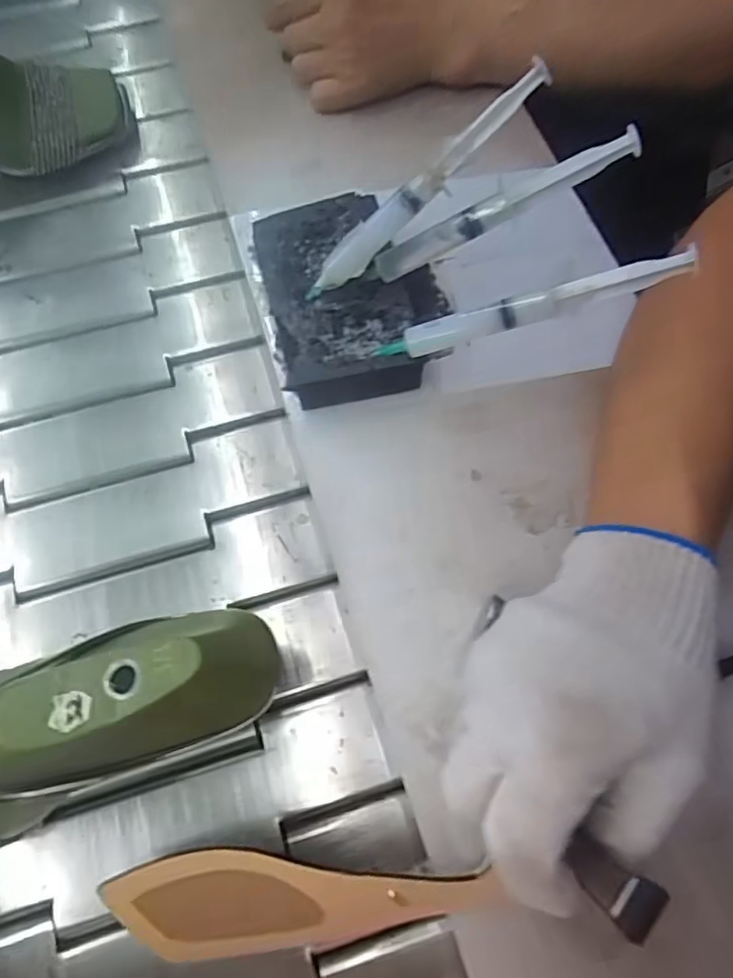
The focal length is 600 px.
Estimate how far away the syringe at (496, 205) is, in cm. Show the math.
Endpoints: (374, 273), (640, 136)
True span ≈ 16.6 cm
Span in pixels = √((640 - 374)² + (273 - 136)²) = 299 px
Distance = focal length · true span / span in pixels = 600 · 16.6 / 299 = 33.3 cm
